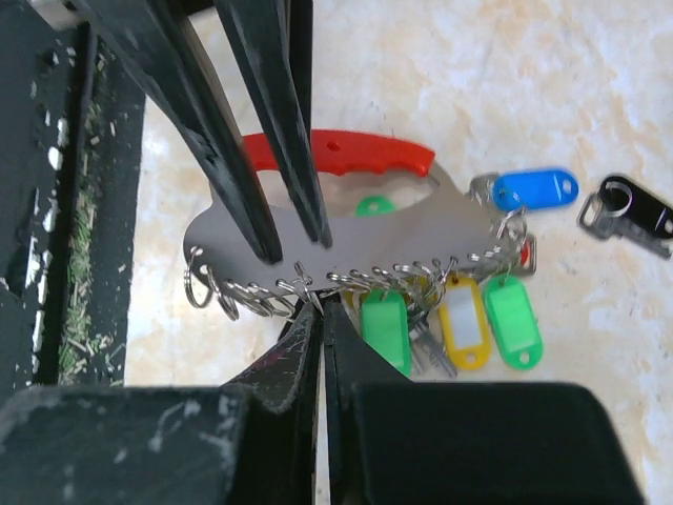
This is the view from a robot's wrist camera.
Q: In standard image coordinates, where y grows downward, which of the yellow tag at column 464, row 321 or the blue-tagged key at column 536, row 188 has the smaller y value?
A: the blue-tagged key
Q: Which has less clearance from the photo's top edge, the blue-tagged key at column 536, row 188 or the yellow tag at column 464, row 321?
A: the blue-tagged key
